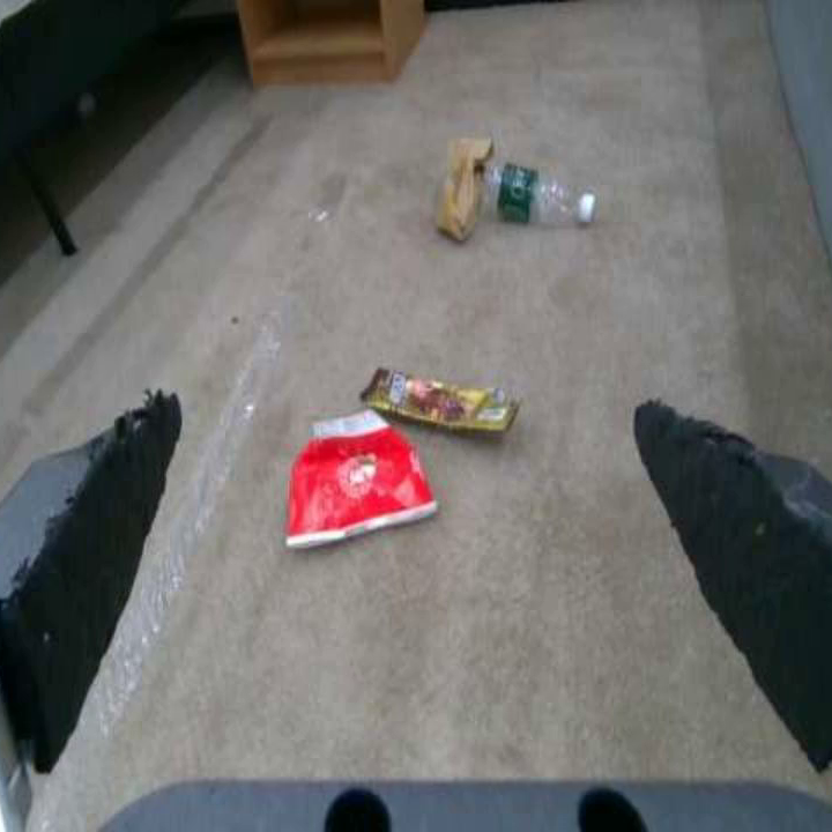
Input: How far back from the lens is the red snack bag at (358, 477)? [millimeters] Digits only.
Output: 632
